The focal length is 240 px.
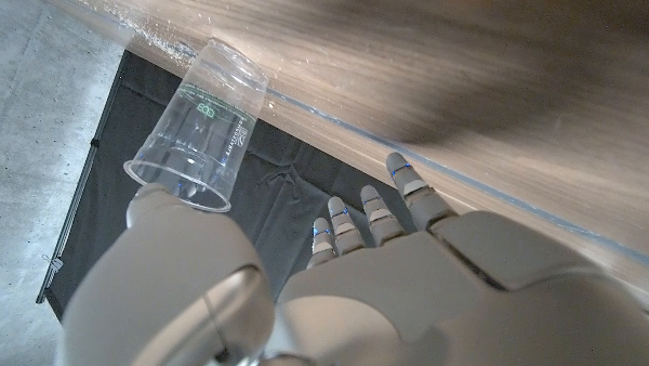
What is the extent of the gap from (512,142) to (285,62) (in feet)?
0.47

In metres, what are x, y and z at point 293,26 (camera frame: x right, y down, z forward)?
(-0.016, -0.072, 0.123)

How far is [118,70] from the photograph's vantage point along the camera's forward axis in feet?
2.81

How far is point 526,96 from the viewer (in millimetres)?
88

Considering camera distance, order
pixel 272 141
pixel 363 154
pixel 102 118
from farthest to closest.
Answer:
pixel 102 118 > pixel 272 141 > pixel 363 154

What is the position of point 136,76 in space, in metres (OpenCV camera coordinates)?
(-0.648, -0.336, 0.810)

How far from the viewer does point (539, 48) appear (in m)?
0.07

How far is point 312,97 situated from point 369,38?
0.12 meters

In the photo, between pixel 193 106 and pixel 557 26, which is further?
pixel 193 106

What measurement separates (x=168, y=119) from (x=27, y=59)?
924 millimetres

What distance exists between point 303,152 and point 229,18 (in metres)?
0.39

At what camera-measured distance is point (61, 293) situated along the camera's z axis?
2.670 feet

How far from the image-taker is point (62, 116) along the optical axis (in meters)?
0.79

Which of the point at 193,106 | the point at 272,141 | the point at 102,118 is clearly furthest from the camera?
the point at 102,118

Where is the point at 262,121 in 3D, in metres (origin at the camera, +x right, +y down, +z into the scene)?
(-0.154, -0.137, 0.588)

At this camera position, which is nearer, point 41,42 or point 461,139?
point 461,139

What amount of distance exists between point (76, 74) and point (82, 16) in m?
0.36

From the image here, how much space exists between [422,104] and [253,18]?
102 mm

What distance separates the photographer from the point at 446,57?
0.09 m

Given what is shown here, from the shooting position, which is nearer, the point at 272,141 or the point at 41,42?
the point at 272,141

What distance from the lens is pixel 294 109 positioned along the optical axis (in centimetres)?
29.1

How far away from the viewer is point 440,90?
0.360ft

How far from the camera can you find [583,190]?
4.88 inches
